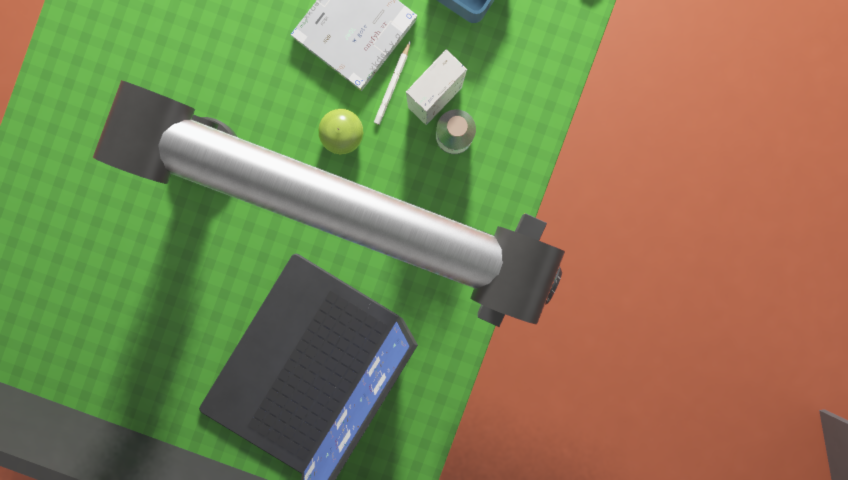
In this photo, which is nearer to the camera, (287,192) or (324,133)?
(287,192)

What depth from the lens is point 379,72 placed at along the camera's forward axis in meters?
1.346

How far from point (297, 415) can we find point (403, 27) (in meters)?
0.660

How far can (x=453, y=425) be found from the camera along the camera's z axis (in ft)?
4.456

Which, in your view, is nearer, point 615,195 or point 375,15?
point 375,15

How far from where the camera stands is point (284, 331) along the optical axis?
134.3cm

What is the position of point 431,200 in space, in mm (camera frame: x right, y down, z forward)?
(12, -66, 1350)

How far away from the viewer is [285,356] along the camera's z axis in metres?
1.344

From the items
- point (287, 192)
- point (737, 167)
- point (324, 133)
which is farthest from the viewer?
point (737, 167)

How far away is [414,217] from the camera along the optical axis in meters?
0.886

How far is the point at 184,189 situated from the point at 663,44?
4.460ft

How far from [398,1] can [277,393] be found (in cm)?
67.3

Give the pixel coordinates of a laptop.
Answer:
[310, 370]

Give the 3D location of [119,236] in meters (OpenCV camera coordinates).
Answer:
(-0.507, -0.006, 1.352)

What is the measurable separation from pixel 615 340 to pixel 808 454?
59.6cm

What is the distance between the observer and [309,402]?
1.345 m

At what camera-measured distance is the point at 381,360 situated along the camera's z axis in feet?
4.187

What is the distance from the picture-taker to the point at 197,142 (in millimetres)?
861
